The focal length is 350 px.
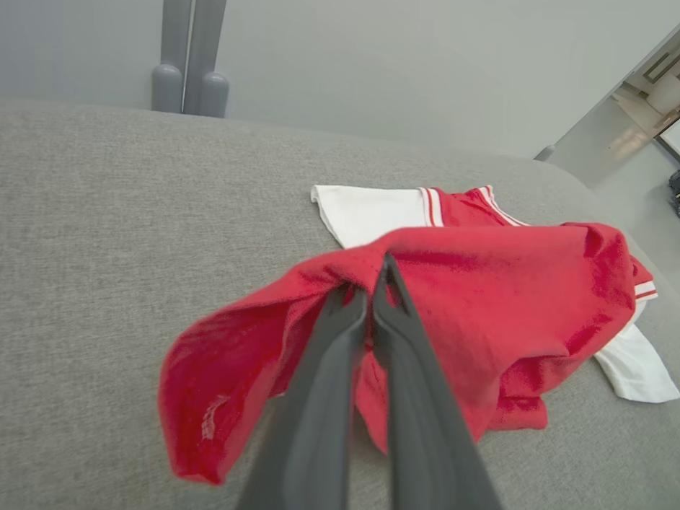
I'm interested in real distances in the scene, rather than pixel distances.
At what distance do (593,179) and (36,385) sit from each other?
2434mm

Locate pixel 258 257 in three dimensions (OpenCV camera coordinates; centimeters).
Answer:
(-5.0, 0.1, 22.1)

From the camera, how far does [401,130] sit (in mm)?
751

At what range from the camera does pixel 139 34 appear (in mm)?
451

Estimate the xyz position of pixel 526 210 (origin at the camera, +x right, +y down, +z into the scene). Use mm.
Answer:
(225, -54, 412)

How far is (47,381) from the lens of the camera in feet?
0.48

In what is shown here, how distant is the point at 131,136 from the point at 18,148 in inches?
2.48

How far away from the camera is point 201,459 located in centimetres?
13.0

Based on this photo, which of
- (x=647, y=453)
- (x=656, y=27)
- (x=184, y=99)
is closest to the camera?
(x=647, y=453)

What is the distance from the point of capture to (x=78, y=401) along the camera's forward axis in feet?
0.48

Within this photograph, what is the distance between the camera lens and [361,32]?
0.54m

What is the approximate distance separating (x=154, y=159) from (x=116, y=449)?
0.18 m

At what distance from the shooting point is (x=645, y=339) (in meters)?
0.33

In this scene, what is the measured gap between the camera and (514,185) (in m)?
0.45

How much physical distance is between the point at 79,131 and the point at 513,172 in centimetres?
48.1

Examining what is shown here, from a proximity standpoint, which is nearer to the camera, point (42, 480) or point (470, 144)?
point (42, 480)

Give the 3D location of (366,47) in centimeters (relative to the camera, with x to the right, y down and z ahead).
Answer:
(4.4, -34.1, 56.6)

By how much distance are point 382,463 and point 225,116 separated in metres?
0.58

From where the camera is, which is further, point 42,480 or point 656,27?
point 656,27

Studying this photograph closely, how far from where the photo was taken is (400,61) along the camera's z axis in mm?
605

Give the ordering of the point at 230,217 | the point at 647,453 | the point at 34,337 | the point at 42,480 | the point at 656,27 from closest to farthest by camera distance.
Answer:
the point at 42,480, the point at 34,337, the point at 230,217, the point at 647,453, the point at 656,27

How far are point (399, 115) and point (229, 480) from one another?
2.298 ft

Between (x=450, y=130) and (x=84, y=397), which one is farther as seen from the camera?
(x=450, y=130)
